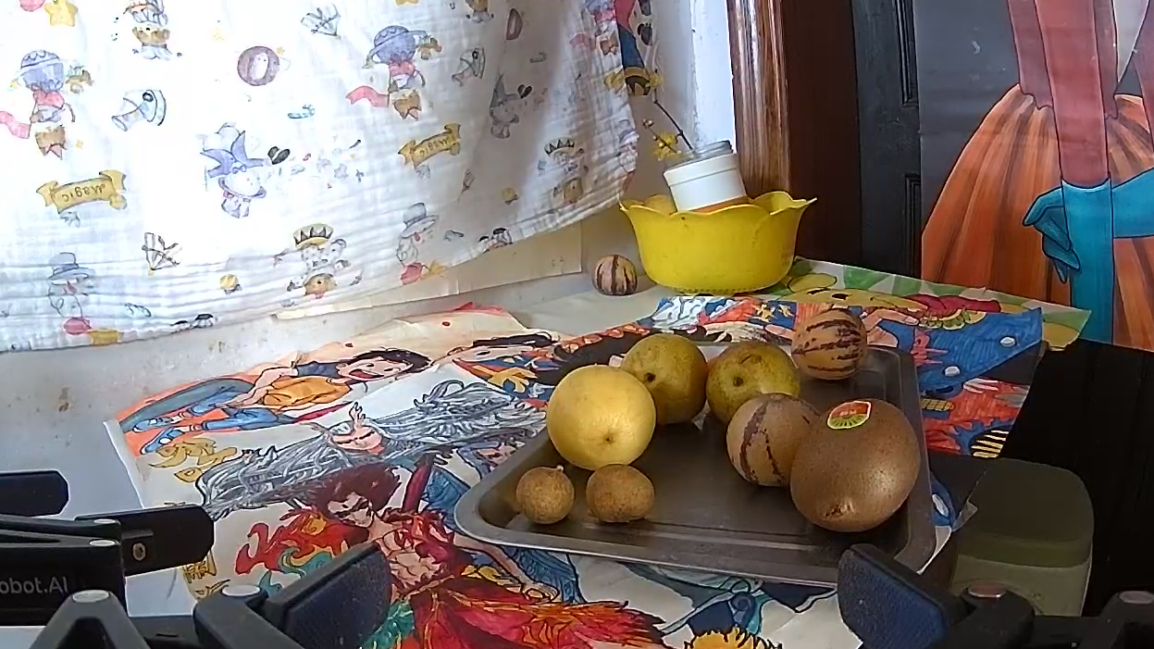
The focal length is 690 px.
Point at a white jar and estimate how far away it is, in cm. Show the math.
Pixel: (703, 176)
Opposite edges: (670, 194), (738, 167)
Size in pixels = sqrt((738 - 670)^2 + (194 - 167)^2) = 73 px
Actual size: about 7.9 cm
Depth = focal length * actual size / size in pixels = 690 * 7.9 / 73 = 74.7 cm
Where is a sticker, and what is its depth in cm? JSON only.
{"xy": [849, 416], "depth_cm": 27.0}
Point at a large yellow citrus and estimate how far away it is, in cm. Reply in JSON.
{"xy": [601, 418], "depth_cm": 33.7}
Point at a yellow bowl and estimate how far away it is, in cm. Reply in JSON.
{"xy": [713, 248], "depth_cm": 69.6}
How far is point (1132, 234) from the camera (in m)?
0.72
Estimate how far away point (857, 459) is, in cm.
25.7
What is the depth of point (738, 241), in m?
0.69
